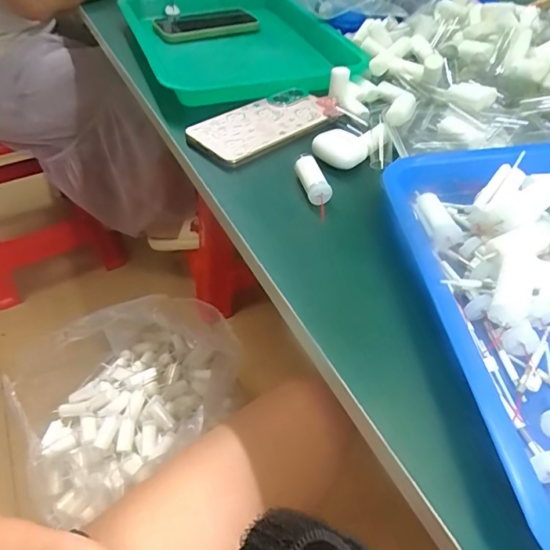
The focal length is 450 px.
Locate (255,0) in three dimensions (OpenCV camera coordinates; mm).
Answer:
(-31, -449, 739)

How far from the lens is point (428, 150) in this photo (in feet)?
1.33

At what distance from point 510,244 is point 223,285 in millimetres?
933

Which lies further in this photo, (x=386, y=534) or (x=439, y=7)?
(x=386, y=534)

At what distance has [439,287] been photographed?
315 mm

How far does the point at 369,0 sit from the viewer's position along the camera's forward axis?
608 millimetres

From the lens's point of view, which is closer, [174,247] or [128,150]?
[128,150]

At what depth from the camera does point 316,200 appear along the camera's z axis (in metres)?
0.40

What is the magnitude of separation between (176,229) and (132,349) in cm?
44.4

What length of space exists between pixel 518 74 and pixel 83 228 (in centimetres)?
103.9

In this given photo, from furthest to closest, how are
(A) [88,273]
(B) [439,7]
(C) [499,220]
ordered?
(A) [88,273] > (B) [439,7] > (C) [499,220]

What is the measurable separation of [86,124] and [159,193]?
21.8 cm

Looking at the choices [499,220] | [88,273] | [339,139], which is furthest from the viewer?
[88,273]

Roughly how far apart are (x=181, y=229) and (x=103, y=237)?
0.758 ft

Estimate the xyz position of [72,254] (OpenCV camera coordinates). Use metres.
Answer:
(-0.566, -0.058, 1.264)

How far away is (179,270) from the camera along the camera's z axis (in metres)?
1.26

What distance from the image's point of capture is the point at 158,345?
2.636ft

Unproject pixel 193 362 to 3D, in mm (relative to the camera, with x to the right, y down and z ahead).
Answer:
(-137, 147, 761)

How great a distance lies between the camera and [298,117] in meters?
0.49

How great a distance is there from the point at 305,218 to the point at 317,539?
0.992 ft

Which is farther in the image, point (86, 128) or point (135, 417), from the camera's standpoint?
point (86, 128)

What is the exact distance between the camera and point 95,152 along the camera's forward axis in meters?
0.97

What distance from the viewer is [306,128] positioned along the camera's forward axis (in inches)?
19.09
